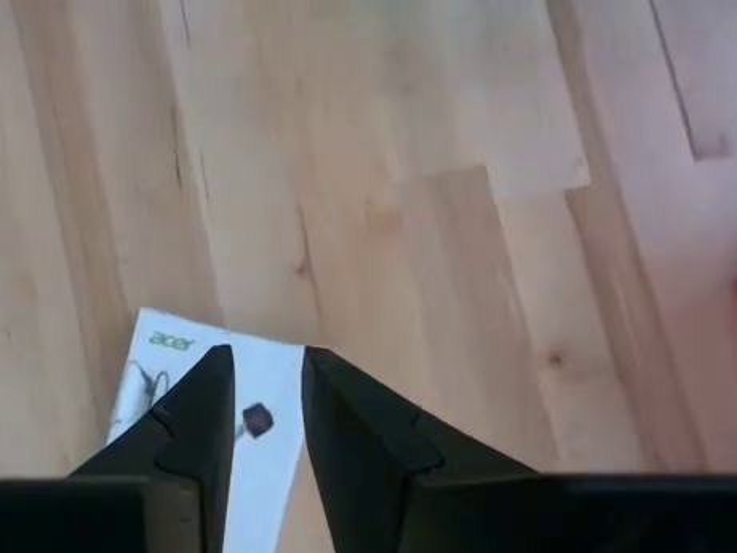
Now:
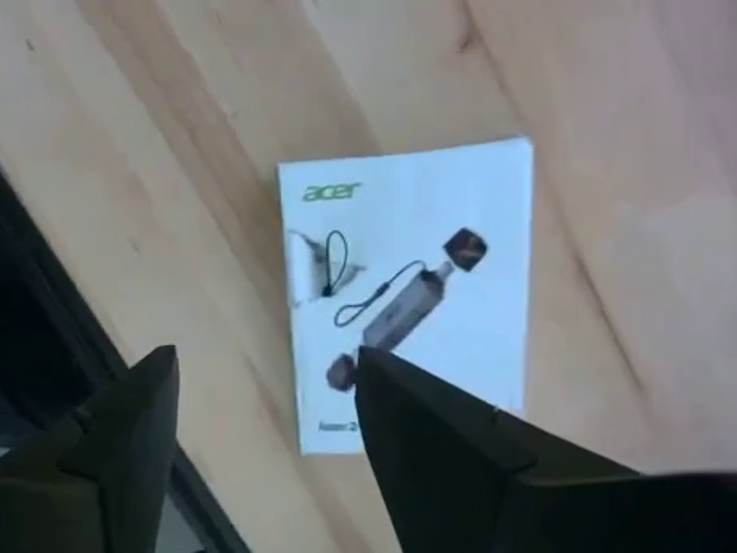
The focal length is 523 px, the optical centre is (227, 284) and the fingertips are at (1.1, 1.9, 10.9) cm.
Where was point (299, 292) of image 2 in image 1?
[122, 412]
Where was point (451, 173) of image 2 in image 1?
[262, 358]
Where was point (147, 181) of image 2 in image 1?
[39, 284]
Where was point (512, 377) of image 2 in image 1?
[269, 541]
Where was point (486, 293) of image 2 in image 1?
[264, 460]
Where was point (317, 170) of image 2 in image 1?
[166, 321]
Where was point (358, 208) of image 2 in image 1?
[187, 361]
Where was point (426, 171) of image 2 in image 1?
[244, 351]
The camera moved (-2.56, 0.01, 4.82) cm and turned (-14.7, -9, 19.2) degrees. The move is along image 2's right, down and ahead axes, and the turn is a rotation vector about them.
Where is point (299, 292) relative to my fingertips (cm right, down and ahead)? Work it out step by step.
Match in image 1: (122, 412)
Lens distortion: small
Corrected for the turn = (122, 412) rotated by (14.7, 9, -19.2) degrees = (230, 289)
Shift in x = 230 - 299 = -69 px
Pixels from centre = 230 - 227 = 3 px
Depth = (focal length · move right - pixels from centre · move ahead) / shift = (523 · (-2.56) - 3 · 4.82) / (-69) = (-1338.88 - 14.46) / (-69) = -1353.34 / (-69) = 19.6 cm
Right of the camera = (x - centre x) · depth / focal length = (299 - 227) · 19.6 / 523 = 2.7 cm
Down from the camera = (y - centre y) · depth / focal length = (292 - 284) · 19.6 / 523 = 0.3 cm
Offset = (right, down, depth) - fingertips = (2.7, 0.3, 19.6) - (1.1, 1.9, 10.9) = (1.6, -1.6, 8.7) cm
Is that point where the fingertips would close? no
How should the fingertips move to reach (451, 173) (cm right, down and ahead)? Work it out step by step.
Match in image 1: (262, 358)
Lens distortion: small
Corrected for the turn = (262, 358) rotated by (14.7, 9, -19.2) degrees = (345, 195)
Shift in x = 345 - 451 = -106 px
Pixels from centre = 345 - 227 = 118 px
Depth = (focal length · move right - pixels from centre · move ahead) / shift = (523 · (-2.56) - 118 · 4.82) / (-106) = (-1338.88 - 568.76) / (-106) = -1907.64 / (-106) = 18.0 cm
Right of the camera = (x - centre x) · depth / focal length = (451 - 227) · 18.0 / 523 = 7.7 cm
Down from the camera = (y - centre y) · depth / focal length = (173 - 284) · 18.0 / 523 = -3.8 cm
Offset = (right, down, depth) - fingertips = (7.7, -3.8, 18.0) - (1.1, 1.9, 10.9) = (6.6, -5.7, 7.1) cm
Is that point where the fingertips would close? no
